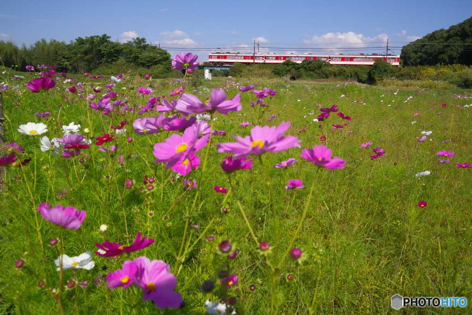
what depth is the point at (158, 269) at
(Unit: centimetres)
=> 36.2
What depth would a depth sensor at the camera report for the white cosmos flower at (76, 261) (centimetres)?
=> 47.8
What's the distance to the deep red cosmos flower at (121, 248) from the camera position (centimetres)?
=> 37.7
